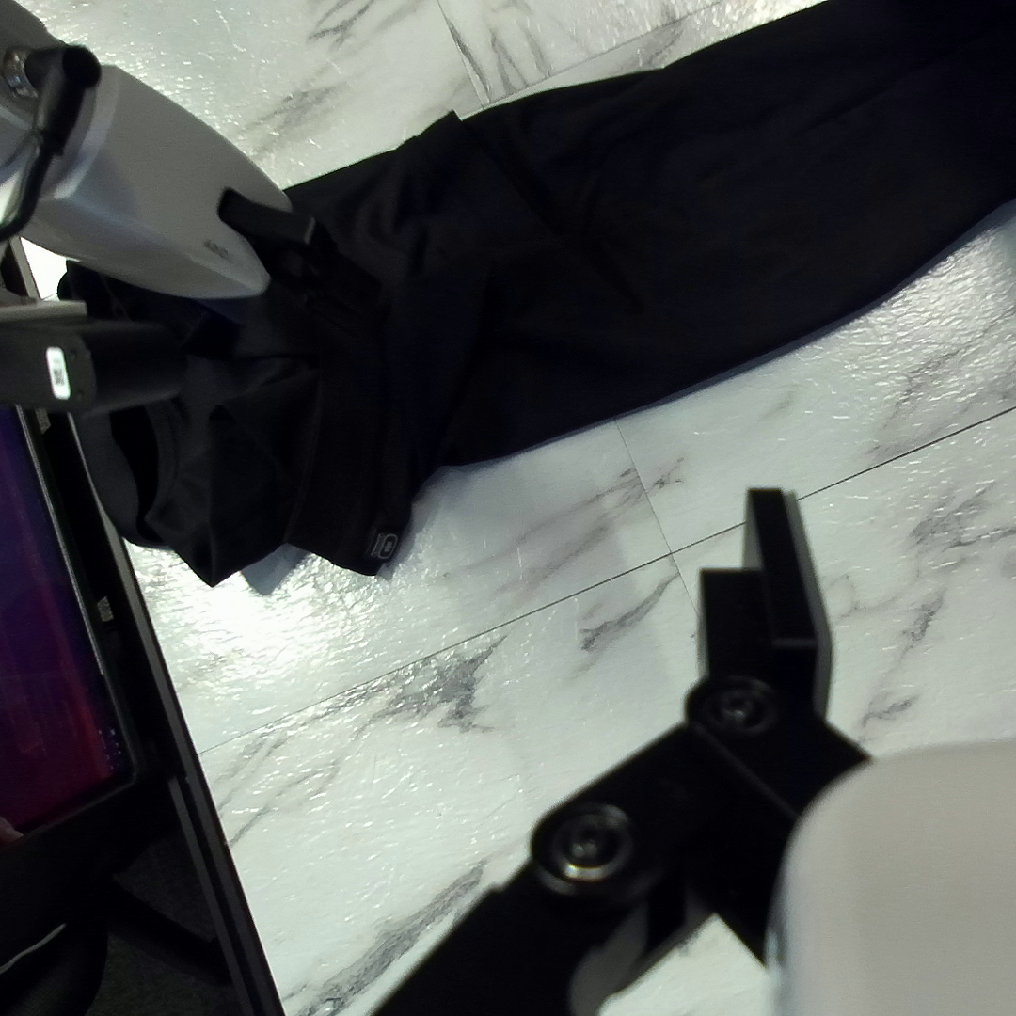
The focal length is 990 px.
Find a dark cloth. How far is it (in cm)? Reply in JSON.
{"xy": [615, 234], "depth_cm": 59.4}
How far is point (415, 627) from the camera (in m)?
0.587
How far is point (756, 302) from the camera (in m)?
0.581
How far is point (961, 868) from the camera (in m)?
0.070
